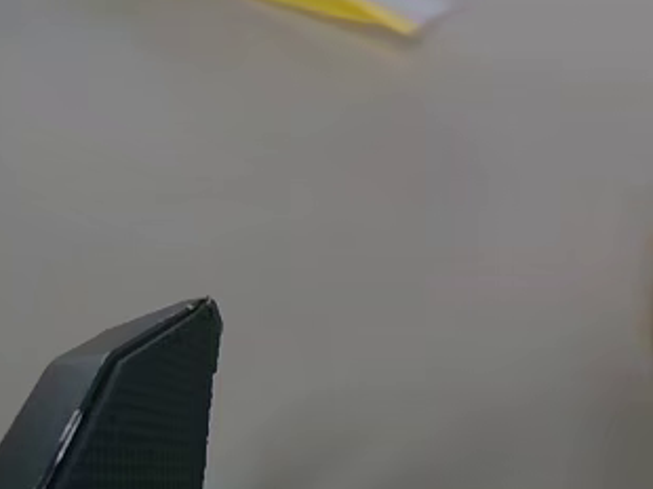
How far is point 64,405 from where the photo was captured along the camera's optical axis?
2.90 inches

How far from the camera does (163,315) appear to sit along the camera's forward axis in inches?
3.76

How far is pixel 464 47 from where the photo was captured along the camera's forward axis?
0.26 meters

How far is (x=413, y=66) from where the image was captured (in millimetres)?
255

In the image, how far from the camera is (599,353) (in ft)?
0.64

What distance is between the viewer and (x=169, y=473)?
0.09m

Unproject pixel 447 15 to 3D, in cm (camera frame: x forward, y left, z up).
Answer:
(27.2, -4.1, 7.7)

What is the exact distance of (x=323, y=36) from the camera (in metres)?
0.26

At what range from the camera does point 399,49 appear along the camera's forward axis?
0.26 metres

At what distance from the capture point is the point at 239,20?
26.1 cm
